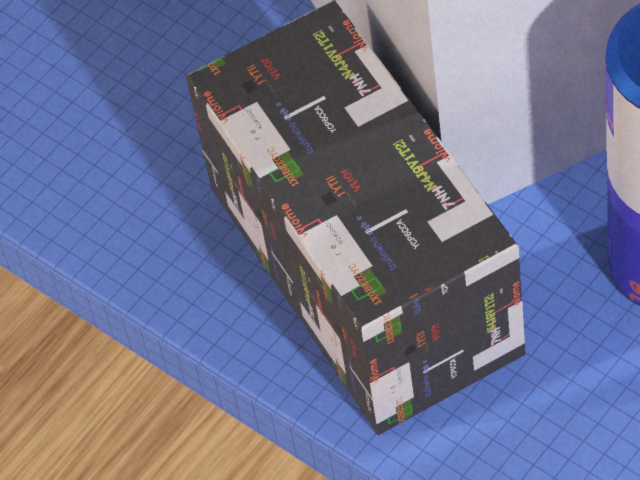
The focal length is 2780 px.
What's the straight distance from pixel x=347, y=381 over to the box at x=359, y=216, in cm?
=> 7.3
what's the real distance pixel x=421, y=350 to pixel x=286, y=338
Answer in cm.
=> 7.5
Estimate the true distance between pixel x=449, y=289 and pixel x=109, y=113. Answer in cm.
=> 20.3
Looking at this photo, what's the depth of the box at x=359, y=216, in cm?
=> 97.0
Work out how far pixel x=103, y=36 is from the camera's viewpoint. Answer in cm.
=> 112.0
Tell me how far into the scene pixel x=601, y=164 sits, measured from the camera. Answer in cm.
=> 106.4
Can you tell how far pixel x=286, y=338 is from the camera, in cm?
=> 103.5
